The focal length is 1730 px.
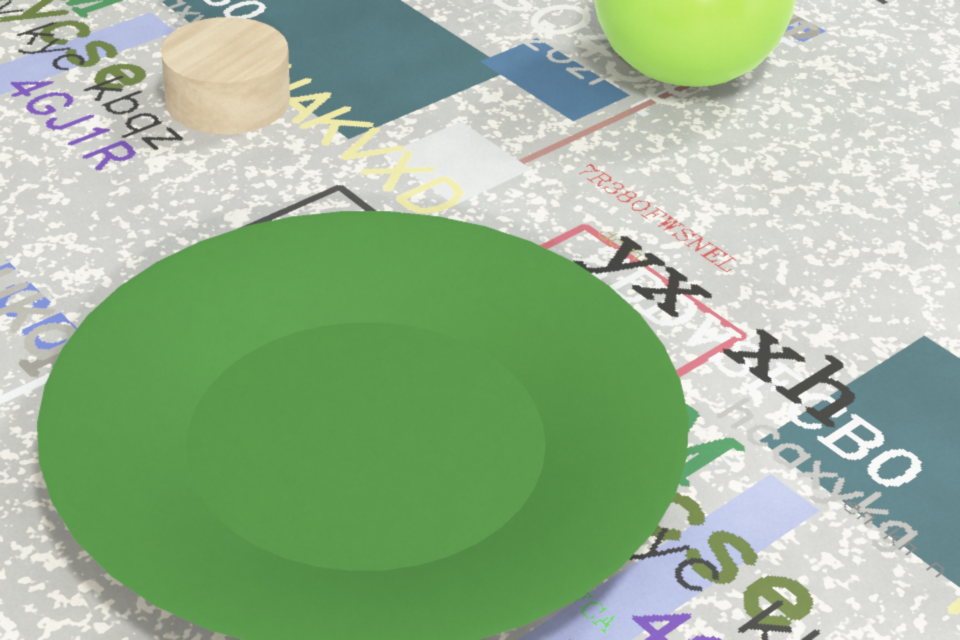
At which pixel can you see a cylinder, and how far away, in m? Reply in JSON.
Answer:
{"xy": [226, 75], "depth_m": 0.571}

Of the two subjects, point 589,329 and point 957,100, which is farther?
point 957,100

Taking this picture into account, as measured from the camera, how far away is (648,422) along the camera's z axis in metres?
0.458

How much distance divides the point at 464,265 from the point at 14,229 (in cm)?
14.3

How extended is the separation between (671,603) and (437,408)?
0.088 meters

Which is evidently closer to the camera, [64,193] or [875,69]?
[64,193]

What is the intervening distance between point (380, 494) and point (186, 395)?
0.064 metres

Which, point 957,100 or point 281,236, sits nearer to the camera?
point 281,236

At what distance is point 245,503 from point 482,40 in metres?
0.250

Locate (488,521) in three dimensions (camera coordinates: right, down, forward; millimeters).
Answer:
(2, 52, 442)

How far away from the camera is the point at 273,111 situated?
0.585 metres

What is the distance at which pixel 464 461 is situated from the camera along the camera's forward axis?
45.9 cm

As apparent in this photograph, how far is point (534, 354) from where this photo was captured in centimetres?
48.8

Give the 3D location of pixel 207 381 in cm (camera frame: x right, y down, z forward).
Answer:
(-7.5, 1.7, 47.8)

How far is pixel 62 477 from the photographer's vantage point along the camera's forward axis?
0.431 m

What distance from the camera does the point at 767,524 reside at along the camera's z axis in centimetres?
45.1

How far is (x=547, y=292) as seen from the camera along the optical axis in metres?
0.500

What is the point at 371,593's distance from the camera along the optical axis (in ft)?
1.360
